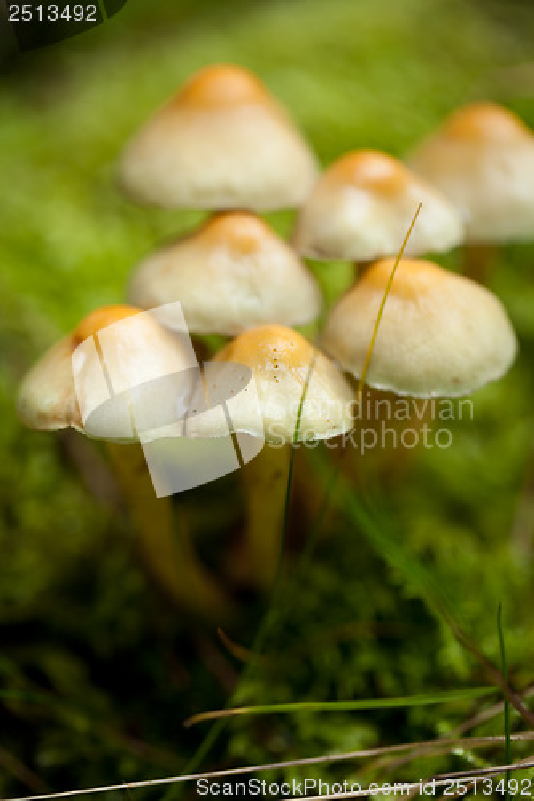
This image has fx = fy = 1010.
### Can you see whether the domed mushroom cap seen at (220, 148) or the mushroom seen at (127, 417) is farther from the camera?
The domed mushroom cap

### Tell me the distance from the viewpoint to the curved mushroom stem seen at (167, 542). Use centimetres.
Approx. 20.2 cm

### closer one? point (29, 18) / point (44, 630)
Point (29, 18)

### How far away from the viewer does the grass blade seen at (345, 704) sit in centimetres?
Approx. 16.2 cm

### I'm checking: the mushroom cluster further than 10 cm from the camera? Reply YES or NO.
YES

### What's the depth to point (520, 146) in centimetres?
Approx. 20.4 cm

